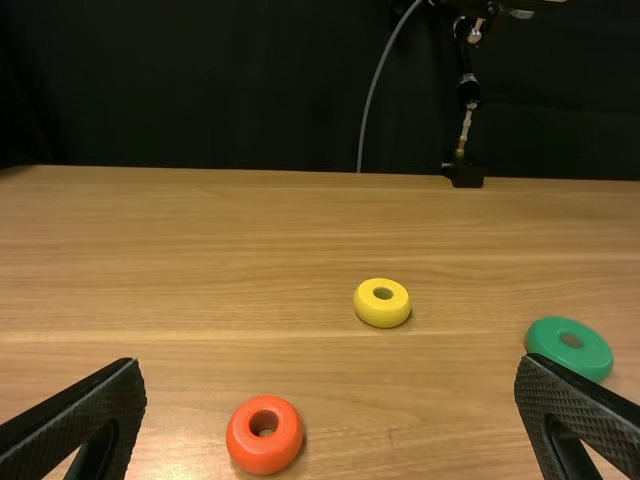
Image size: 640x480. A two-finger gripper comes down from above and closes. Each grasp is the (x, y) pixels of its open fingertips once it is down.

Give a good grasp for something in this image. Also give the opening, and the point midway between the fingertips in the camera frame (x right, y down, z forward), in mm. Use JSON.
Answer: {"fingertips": [[340, 301], [421, 317]], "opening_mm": 69, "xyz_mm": [48, 60, 332]}

